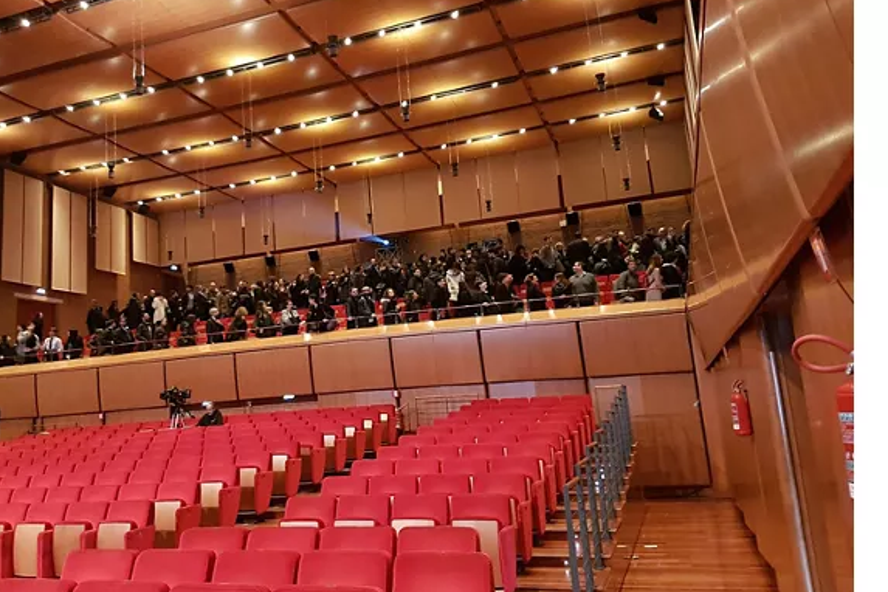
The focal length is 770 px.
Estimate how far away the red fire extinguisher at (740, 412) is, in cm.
510.5
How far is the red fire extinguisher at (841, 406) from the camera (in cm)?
157.3
